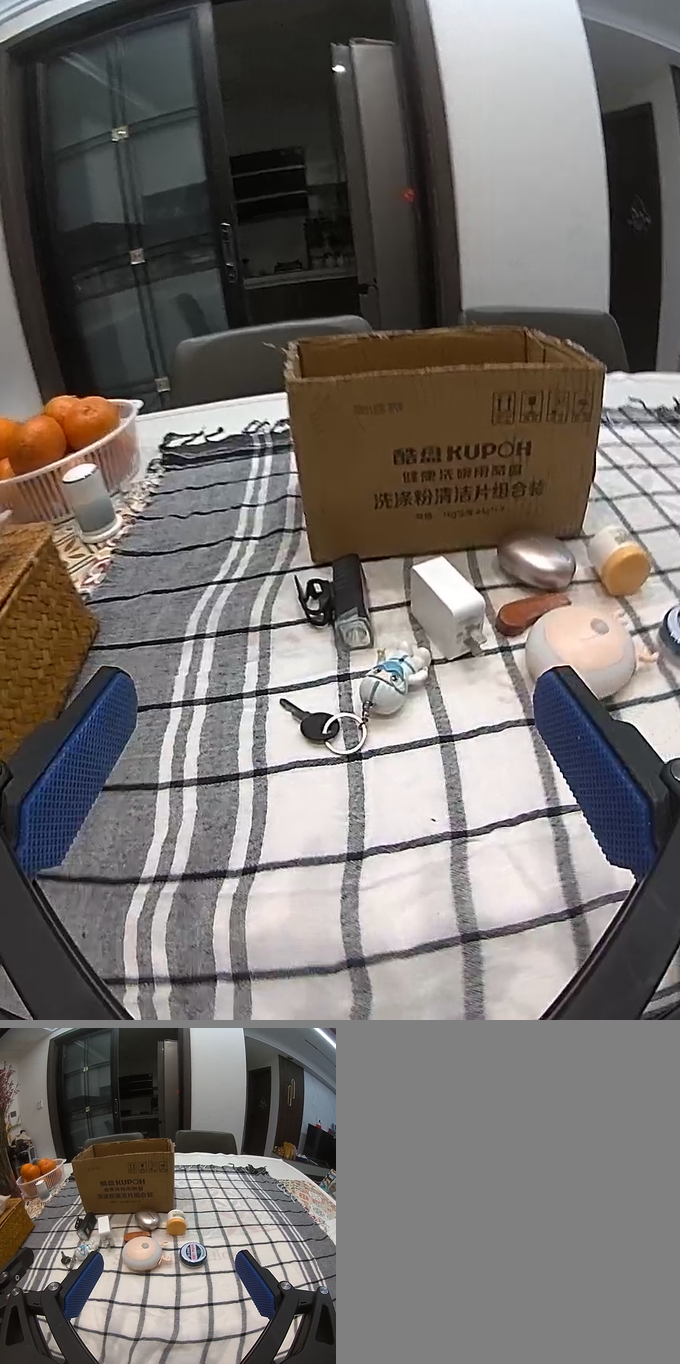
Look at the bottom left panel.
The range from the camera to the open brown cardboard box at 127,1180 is 0.330 m.
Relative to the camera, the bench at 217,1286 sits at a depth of 0.217 m.
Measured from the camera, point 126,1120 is 3.099 m away.
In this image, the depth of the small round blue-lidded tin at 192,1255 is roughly 0.256 m.
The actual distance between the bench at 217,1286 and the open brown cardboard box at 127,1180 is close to 0.267 m.
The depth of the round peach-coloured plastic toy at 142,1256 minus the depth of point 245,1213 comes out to -0.133 m.
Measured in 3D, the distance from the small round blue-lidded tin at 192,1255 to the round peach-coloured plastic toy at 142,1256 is 0.085 m.
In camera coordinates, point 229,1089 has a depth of 1.259 m.
